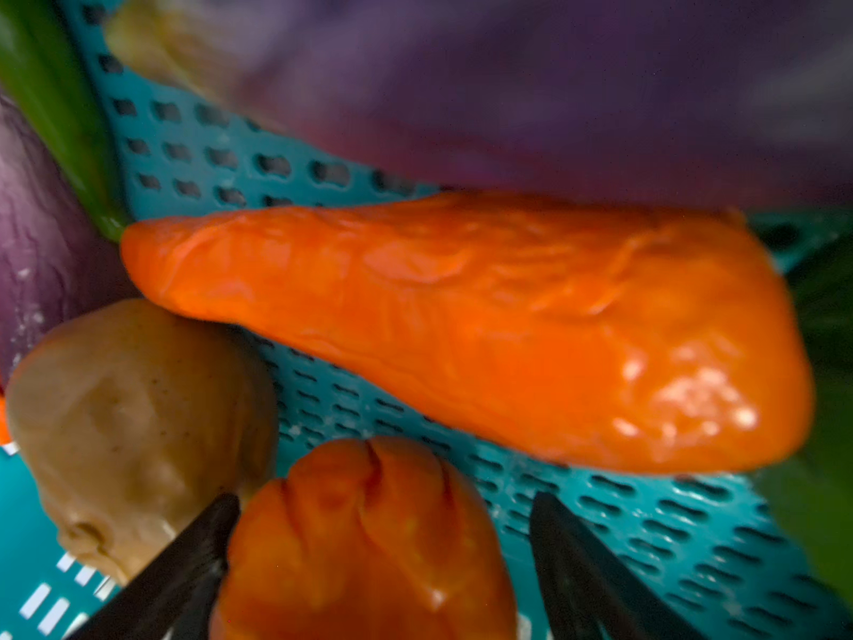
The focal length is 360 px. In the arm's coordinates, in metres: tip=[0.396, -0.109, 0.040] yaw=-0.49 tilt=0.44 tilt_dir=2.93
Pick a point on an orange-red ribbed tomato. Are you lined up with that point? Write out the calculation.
Orange-red ribbed tomato: at (367, 543)
Spot straight below the gripper: (413, 437)
Offset right in the image ≈ 0.005 m (measured parallel to the ground, though from here the point appears left of the landing spot)
Offset up in the image ≈ 0.024 m (measured parallel to the ground, though from here the point appears below the landing spot)
Image right, in the arm's axes = (cos(yaw), sin(yaw)) = (cos(-0.49), sin(-0.49)) = (0.882, -0.471)
Image up, in the arm's axes = (-sin(yaw), cos(yaw)) = (0.471, 0.882)
Move = offset right · image right + offset up · image up = 0.005 · (0.882, -0.471) + 0.024 · (0.471, 0.882) = (0.016, 0.019) m
Target = tip + move = (0.396, -0.109) + (0.016, 0.019) = (0.412, -0.090) m
Length of the move = √(0.016² + 0.019²) = 0.025 m
Lined up (within 0.02 m)? 0.025 ≥ 0.02, so no
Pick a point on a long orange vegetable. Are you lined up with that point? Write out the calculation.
Long orange vegetable: at (477, 332)
Spot straight below the gripper: (413, 437)
Offset right in the image ≈ 0.018 m
Offset up in the image ≈ 0.068 m
Image right, in the arm's axes = (cos(yaw), sin(yaw)) = (cos(-0.49), sin(-0.49)) = (0.882, -0.471)
Image up, in the arm's axes = (-sin(yaw), cos(yaw)) = (0.471, 0.882)
Move = offset right · image right + offset up · image up = 0.018 · (0.882, -0.471) + 0.068 · (0.471, 0.882) = (0.048, 0.051) m
Target = tip + move = (0.396, -0.109) + (0.048, 0.051) = (0.444, -0.058) m
Length of the move = √(0.048² + 0.051²) = 0.070 m
Lined up (within 0.02 m)? 0.070 ≥ 0.02, so no
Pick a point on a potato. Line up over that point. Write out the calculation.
Potato: at (134, 410)
Spot straight below the gripper: (413, 437)
Offset right in the image ≈ -0.054 m
Offset up in the image ≈ 0.030 m
Image right, in the arm's axes = (cos(yaw), sin(yaw)) = (cos(-0.49), sin(-0.49)) = (0.882, -0.471)
Image up, in the arm's axes = (-sin(yaw), cos(yaw)) = (0.471, 0.882)
Move = offset right · image right + offset up · image up = -0.054 · (0.882, -0.471) + 0.030 · (0.471, 0.882) = (-0.033, 0.052) m
Target = tip + move = (0.396, -0.109) + (-0.033, 0.052) = (0.363, -0.057) m
Length of the move = √((-0.033)² + 0.052²) = 0.062 m
Lined up to begin with (within 0.02 m)? 0.062 ≥ 0.02, so no
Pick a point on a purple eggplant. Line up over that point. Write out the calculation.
Purple eggplant: at (13, 221)
Spot straight below the gripper: (413, 437)
Offset right in the image ≈ -0.103 m
Offset up in the image ≈ 0.061 m
Image right, in the arm's axes = (cos(yaw), sin(yaw)) = (cos(-0.49), sin(-0.49)) = (0.882, -0.471)
Image up, in the arm's axes = (-sin(yaw), cos(yaw)) = (0.471, 0.882)
Move = offset right · image right + offset up · image up = -0.103 · (0.882, -0.471) + 0.061 · (0.471, 0.882) = (-0.062, 0.102) m
Target = tip + move = (0.396, -0.109) + (-0.062, 0.102) = (0.334, -0.007) m
Length of the move = √((-0.062)² + 0.102²) = 0.119 m
Lined up to begin with (within 0.02 m)? 0.119 ≥ 0.02, so no
